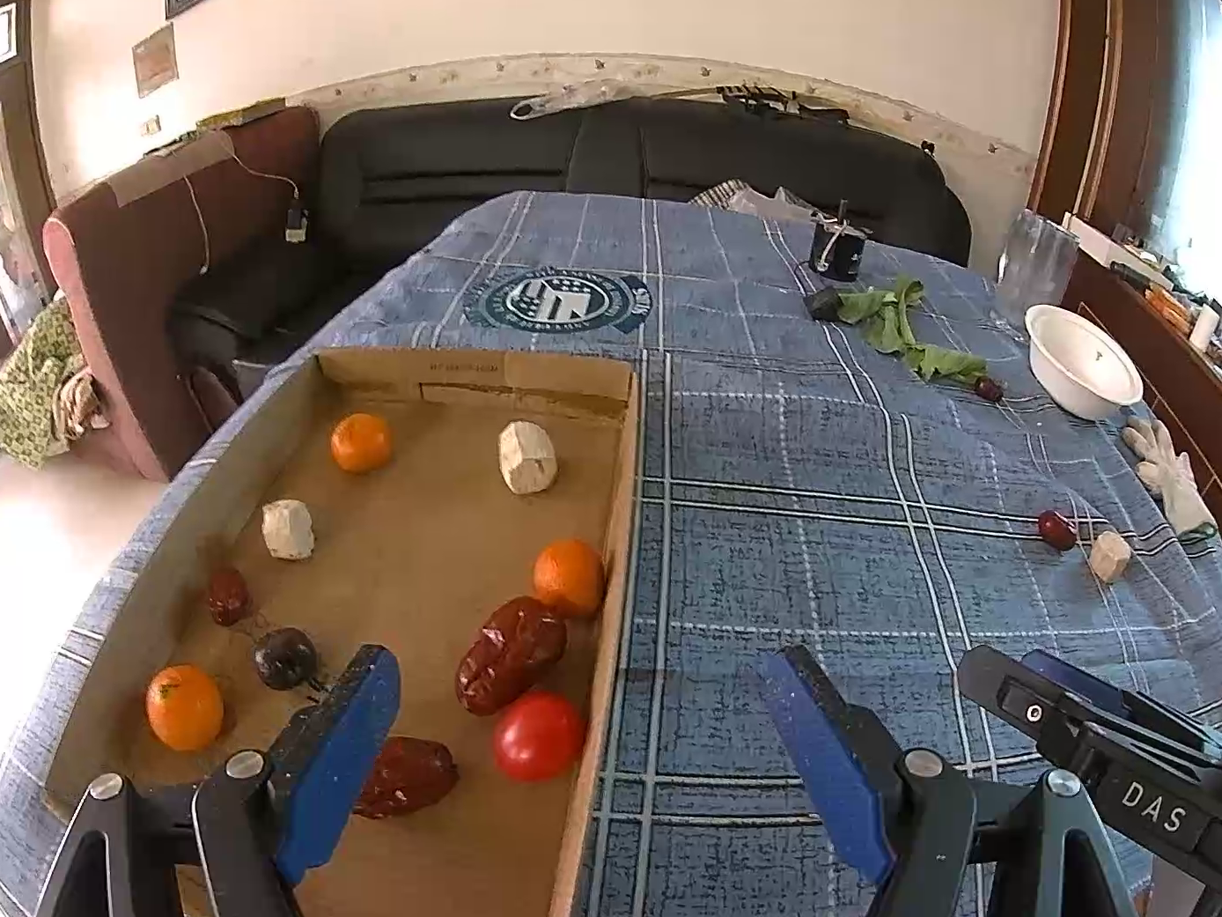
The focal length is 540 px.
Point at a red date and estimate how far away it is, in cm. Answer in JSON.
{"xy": [515, 647], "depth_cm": 18.1}
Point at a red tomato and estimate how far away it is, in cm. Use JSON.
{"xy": [540, 735], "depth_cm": 16.1}
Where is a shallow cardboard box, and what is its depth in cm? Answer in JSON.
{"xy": [437, 913], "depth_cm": 13.6}
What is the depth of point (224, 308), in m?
1.045
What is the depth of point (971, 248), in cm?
118.4
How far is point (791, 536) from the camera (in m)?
0.257
